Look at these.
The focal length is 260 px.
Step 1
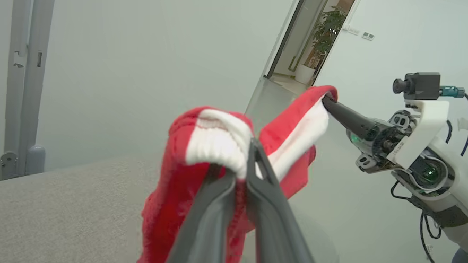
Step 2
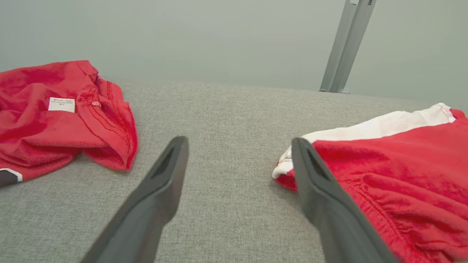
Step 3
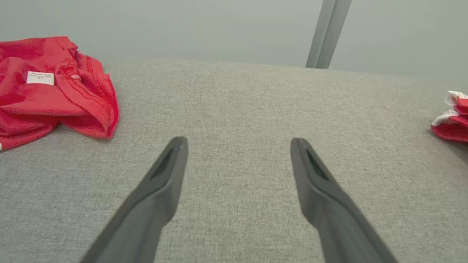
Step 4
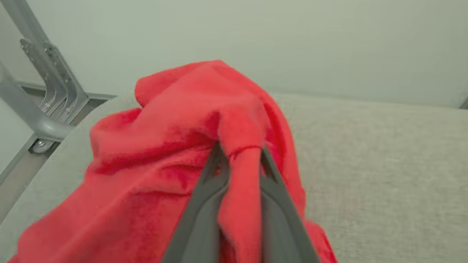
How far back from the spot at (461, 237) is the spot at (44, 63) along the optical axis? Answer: 0.451 metres
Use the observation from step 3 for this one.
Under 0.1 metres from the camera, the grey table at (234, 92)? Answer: no
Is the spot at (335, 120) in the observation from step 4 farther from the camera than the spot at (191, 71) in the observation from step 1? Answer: no
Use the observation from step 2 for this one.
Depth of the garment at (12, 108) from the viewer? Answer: 0.260 metres
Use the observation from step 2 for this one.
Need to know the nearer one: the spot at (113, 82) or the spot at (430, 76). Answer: the spot at (113, 82)
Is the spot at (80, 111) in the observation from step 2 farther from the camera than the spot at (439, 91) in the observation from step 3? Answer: no
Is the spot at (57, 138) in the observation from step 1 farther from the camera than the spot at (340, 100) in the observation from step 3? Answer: yes
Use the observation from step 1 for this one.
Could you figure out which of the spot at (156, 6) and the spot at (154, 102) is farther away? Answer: the spot at (154, 102)
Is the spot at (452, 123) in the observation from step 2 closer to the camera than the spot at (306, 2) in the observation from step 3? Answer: yes
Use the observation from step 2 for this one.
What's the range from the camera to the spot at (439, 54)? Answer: 0.688 metres
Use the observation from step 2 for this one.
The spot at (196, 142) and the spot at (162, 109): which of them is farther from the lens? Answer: the spot at (162, 109)
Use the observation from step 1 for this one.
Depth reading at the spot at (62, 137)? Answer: 0.748 metres
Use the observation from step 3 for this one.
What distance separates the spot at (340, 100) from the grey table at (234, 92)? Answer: 0.134 metres
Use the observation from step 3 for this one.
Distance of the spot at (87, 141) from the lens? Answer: 0.226 metres
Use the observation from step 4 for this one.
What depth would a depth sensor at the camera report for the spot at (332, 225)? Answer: 0.177 metres
